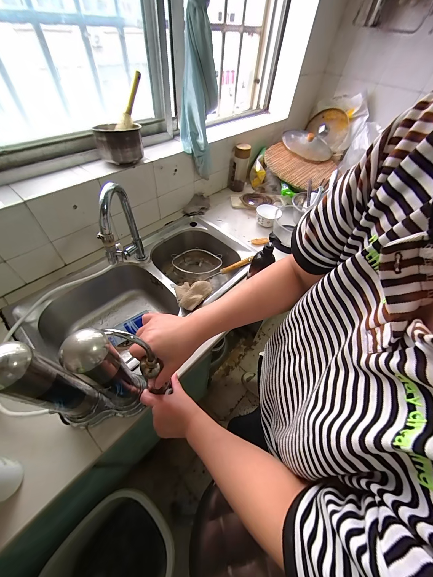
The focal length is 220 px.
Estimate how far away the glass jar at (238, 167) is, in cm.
109.6
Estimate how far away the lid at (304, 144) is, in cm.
119.9
